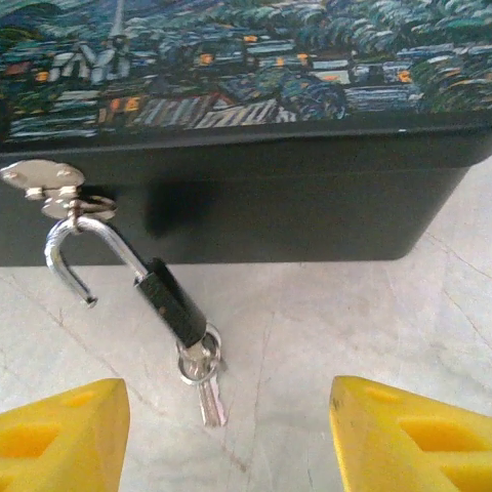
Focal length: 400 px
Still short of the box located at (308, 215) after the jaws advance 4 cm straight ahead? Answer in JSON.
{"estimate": true}
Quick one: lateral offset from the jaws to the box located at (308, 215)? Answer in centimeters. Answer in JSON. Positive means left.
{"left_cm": -3}
